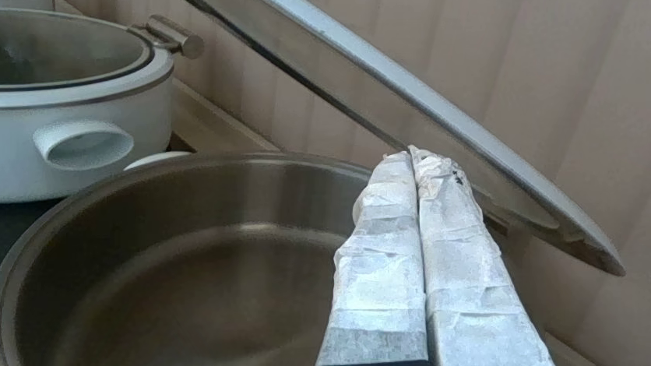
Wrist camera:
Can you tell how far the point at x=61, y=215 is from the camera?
13.6 in.

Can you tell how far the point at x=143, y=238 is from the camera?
16.4 in.

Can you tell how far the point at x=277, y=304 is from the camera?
16.4 in.

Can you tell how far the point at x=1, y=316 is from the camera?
10.5 in.

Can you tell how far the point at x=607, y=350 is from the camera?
15.2 in.

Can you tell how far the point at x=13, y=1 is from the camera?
32.3 in.

